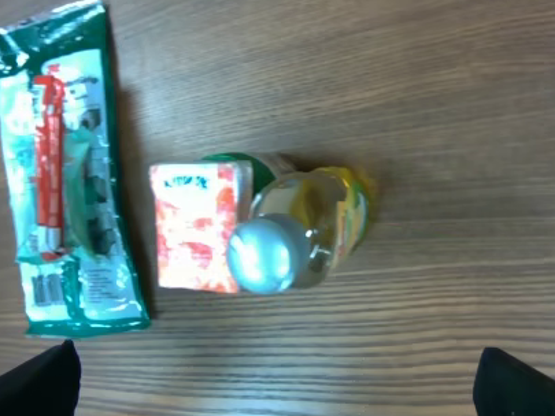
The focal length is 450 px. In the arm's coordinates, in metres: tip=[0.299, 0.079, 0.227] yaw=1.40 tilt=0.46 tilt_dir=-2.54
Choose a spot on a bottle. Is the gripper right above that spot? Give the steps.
Bottle: at (300, 234)
Going straight down, the gripper lands at: (386, 221)
Gap right in the picture ≈ -0.022 m
Gap up in the picture ≈ 0.012 m (as if seen from straight overhead; perspective puts the point's pixel below the landing spot)
Picture right, in the arm's axes = (cos(yaw), sin(yaw)) = (cos(1.40), sin(1.40)) = (0.170, 0.985)
Picture up, in the arm's axes = (-sin(yaw), cos(yaw)) = (-0.985, 0.170)
Move = gap right × picture right + gap up × picture up = -0.022 × (0.170, 0.985) + 0.012 × (-0.985, 0.170) = (-0.016, -0.020) m
Goal = tip + move = (0.299, 0.079) + (-0.016, -0.020) = (0.283, 0.059) m
Length of the move = √((-0.016)² + (-0.020)²) = 0.026 m
Lined up (within 0.02 m)? 0.026 ≥ 0.02, so no
